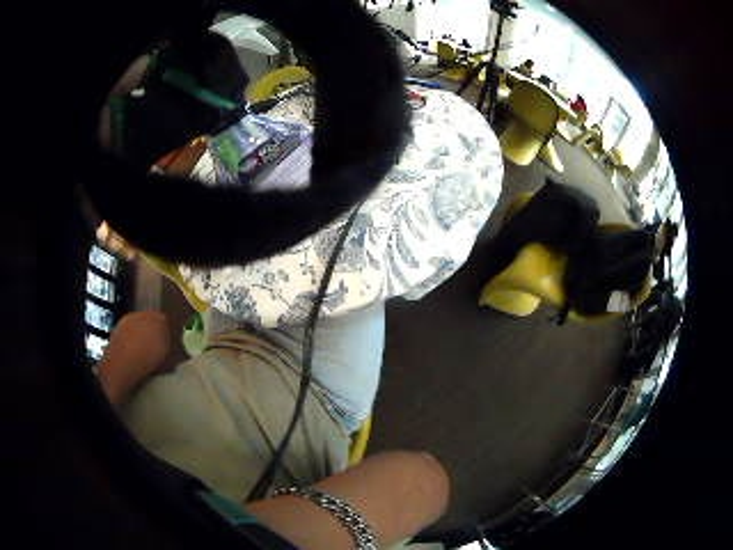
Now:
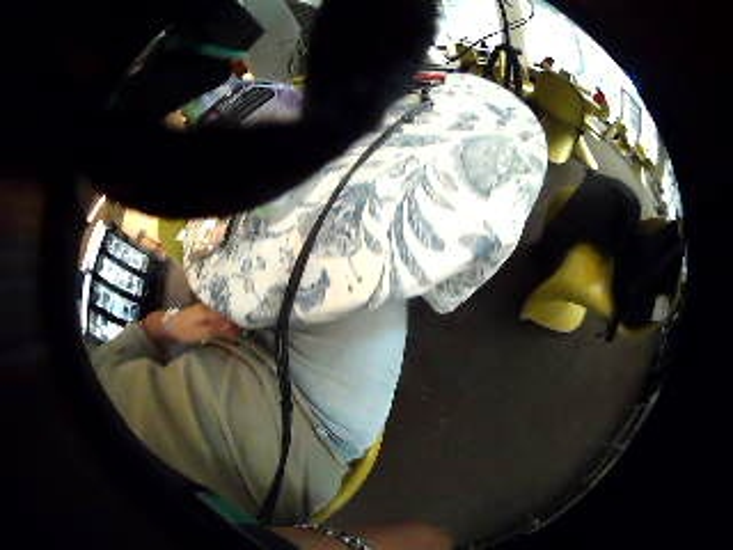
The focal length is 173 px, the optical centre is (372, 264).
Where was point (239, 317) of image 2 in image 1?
[270, 321]
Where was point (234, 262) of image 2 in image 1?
[252, 274]
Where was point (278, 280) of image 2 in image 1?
[304, 289]
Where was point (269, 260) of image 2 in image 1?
[291, 273]
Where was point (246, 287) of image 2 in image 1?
[272, 296]
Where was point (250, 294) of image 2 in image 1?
[278, 301]
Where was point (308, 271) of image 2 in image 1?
[331, 282]
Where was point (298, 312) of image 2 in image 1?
[327, 313]
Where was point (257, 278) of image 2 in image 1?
[282, 288]
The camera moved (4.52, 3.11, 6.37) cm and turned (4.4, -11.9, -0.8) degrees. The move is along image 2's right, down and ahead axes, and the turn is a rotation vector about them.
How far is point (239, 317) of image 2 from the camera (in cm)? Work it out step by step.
Same point in image 1: (270, 321)
Lens distortion: too large to triangulate
Depth by eye ≈ 15.2 cm
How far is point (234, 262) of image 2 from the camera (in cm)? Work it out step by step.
Same point in image 1: (252, 274)
Lens distortion: too large to triangulate
Depth by eye ≈ 17.9 cm
